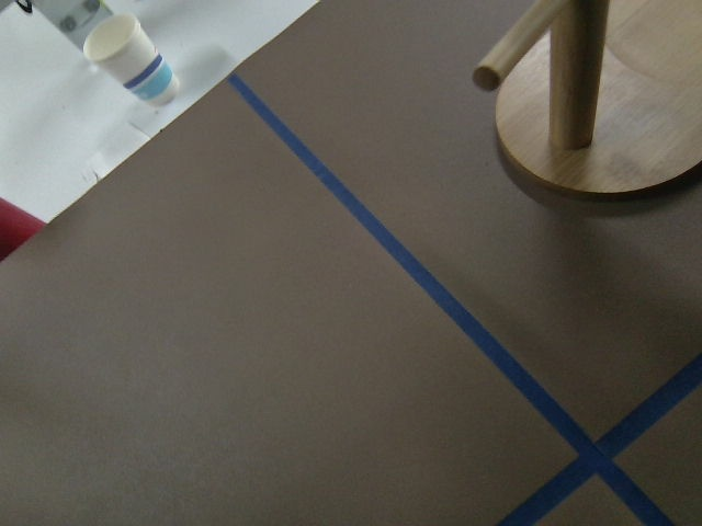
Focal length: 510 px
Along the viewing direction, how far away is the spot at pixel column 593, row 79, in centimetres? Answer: 25.1 cm.
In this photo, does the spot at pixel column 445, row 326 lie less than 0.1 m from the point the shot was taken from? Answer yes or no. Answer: No.
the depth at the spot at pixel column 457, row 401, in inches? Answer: 10.8 in.
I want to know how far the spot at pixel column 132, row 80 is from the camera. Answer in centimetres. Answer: 56.9 cm.
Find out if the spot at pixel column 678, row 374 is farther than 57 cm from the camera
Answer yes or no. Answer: No.
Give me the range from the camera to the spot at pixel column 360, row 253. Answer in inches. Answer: 13.0 in.
